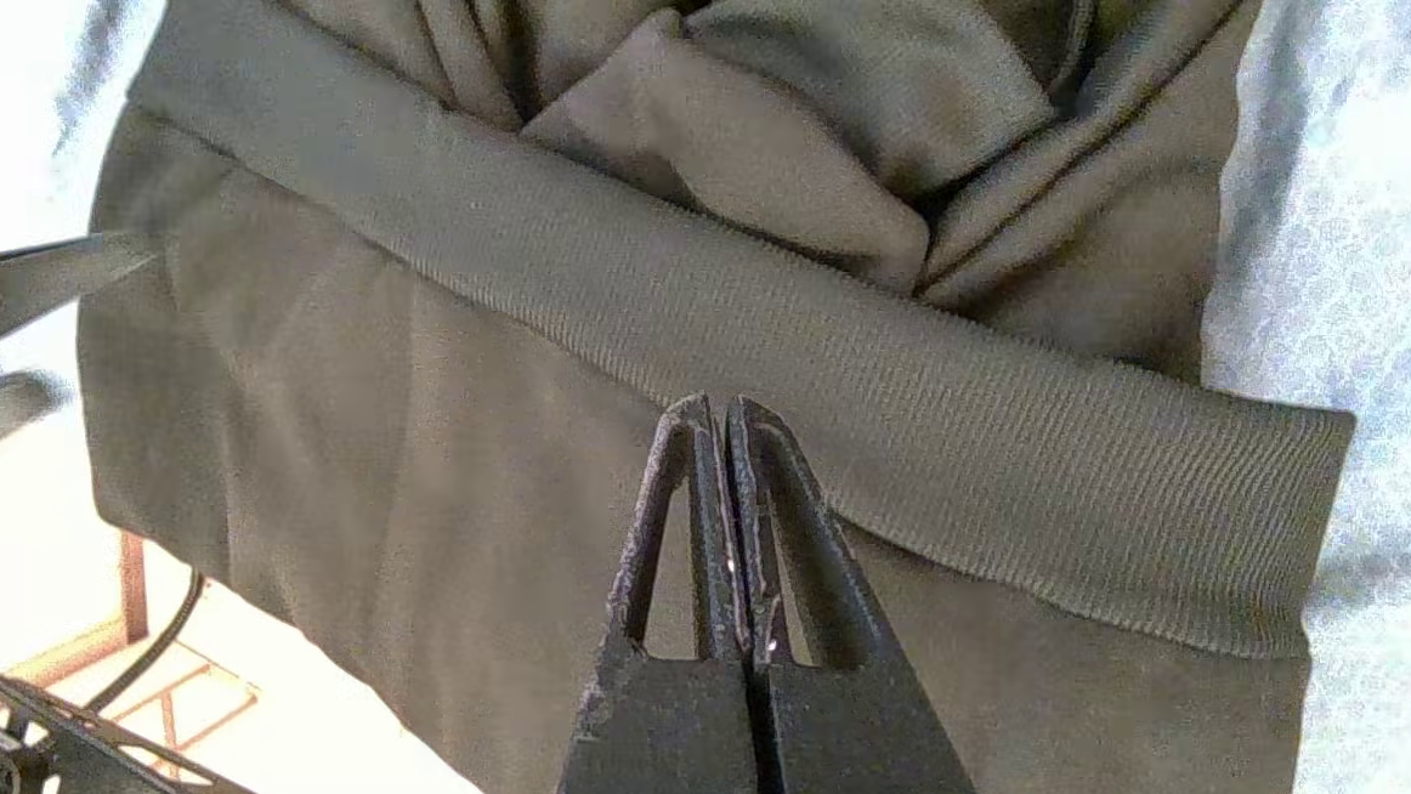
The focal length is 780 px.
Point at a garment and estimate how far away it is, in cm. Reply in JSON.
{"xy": [531, 216], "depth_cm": 23.6}
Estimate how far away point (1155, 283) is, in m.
0.201
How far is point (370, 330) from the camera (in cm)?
28.1
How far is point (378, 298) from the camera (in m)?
0.278
